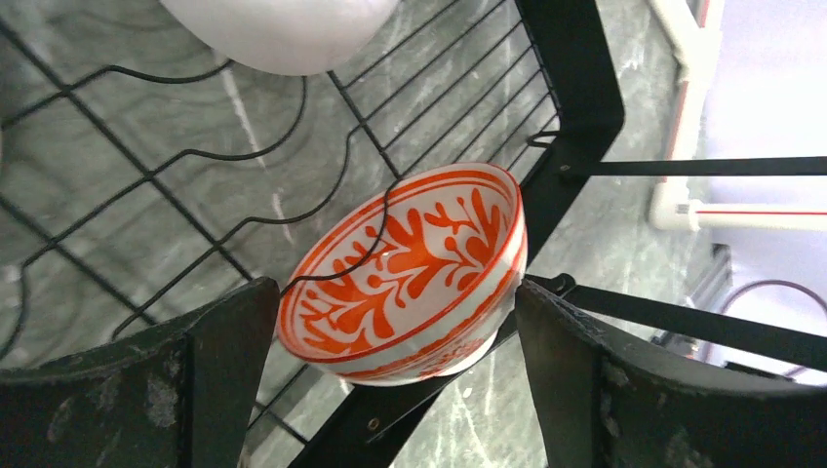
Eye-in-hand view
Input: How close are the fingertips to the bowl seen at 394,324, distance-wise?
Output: 2.5 centimeters.
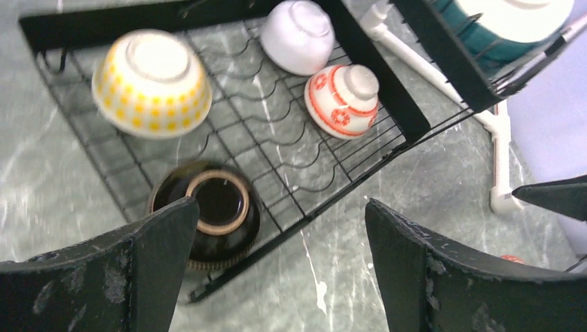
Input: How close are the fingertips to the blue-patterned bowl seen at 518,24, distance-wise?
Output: 21.7 centimeters.
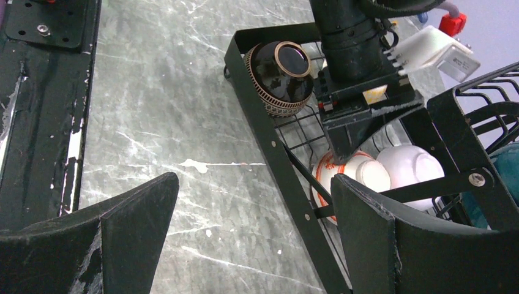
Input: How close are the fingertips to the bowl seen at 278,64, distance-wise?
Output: 21.6 centimeters.
